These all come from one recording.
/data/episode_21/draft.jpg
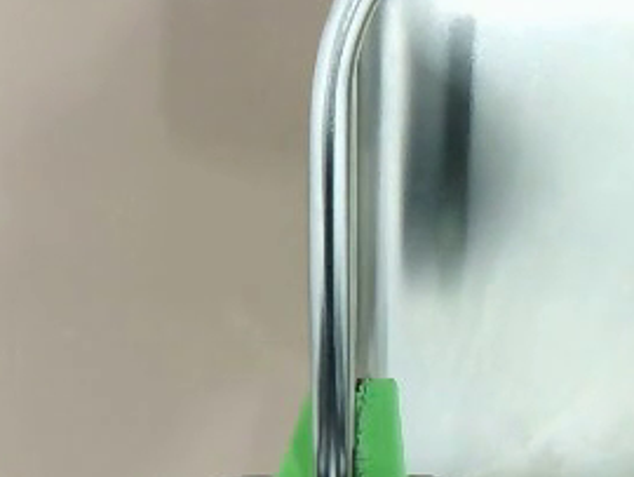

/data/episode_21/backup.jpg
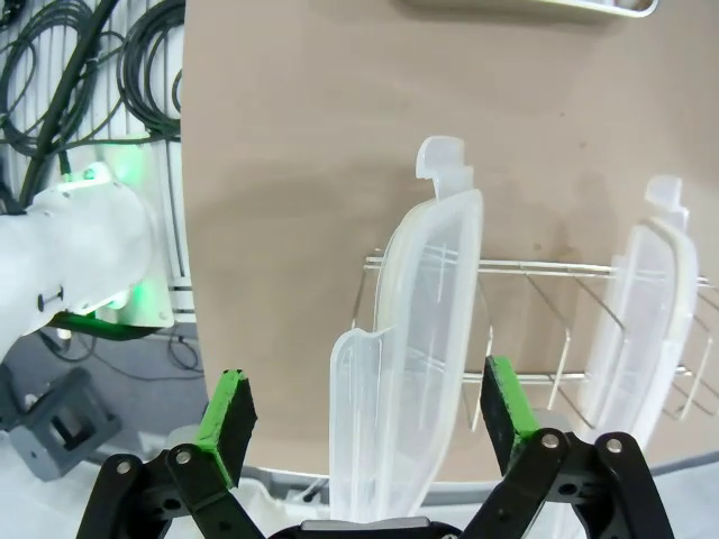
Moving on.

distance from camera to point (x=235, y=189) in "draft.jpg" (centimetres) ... 34.5
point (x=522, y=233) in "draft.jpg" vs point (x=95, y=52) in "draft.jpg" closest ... point (x=522, y=233) in "draft.jpg"
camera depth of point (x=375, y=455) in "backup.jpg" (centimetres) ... 13.1
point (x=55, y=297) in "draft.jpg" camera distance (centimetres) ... 36.2
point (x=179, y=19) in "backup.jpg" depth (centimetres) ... 37.3
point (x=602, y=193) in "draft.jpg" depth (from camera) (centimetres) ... 20.7
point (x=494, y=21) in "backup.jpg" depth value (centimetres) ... 23.2
